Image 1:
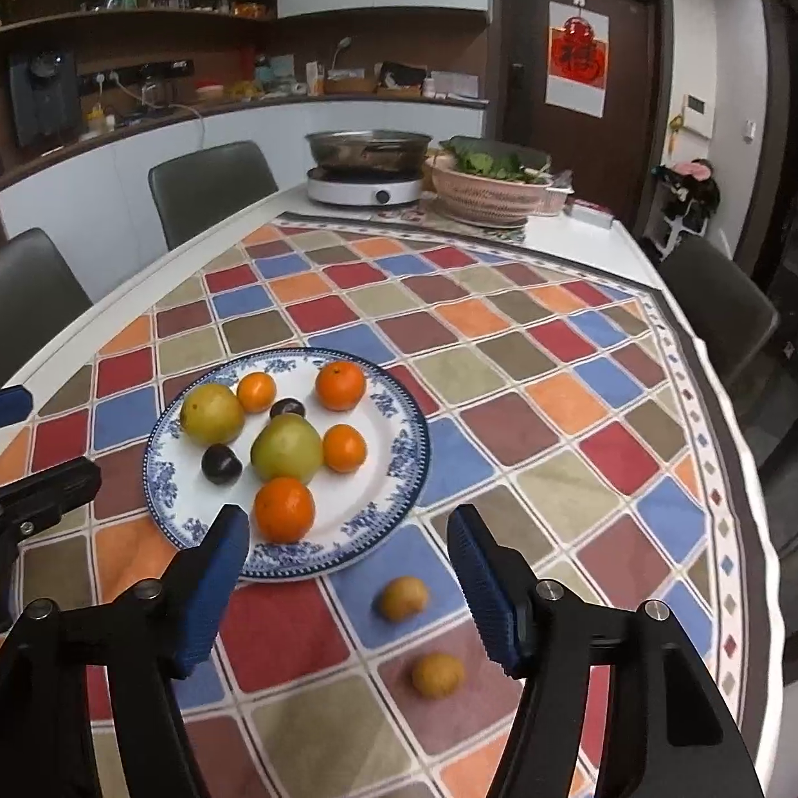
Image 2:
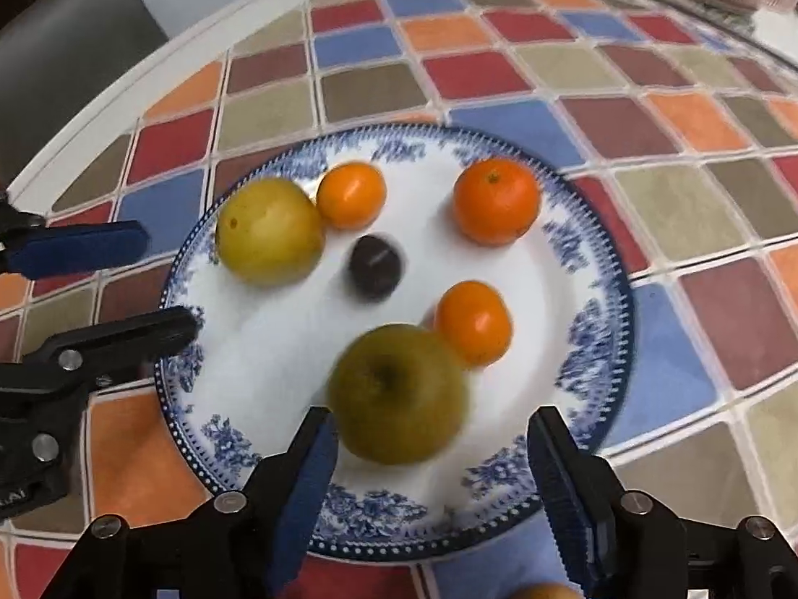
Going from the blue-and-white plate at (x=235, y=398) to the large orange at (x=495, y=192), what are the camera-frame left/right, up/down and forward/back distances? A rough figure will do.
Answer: 11 cm to the right, 9 cm up, 2 cm forward.
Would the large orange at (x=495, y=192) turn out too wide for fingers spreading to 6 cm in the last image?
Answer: No.
